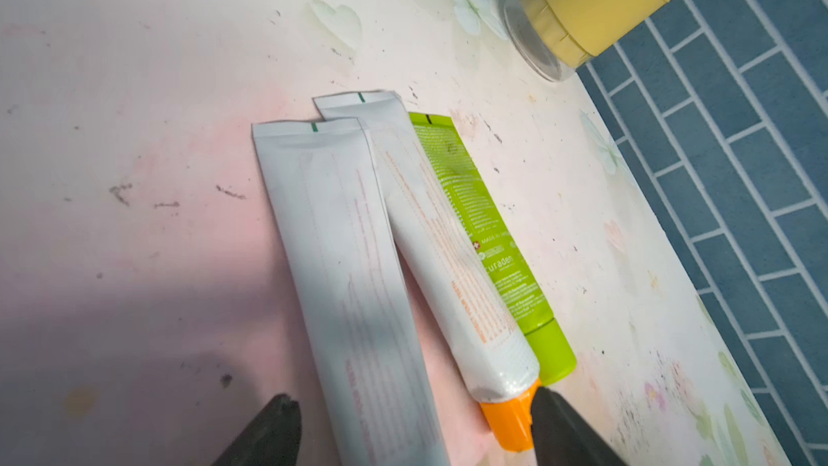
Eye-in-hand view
Question: Please report the distance between the fingertips and the orange-capped tube near (444,256). Answer in millimetres.
Answer: 65 mm

Question: State the distance between the gripper fingertips and the green tube near (477,221). Answer in millimetres.
Answer: 103 mm

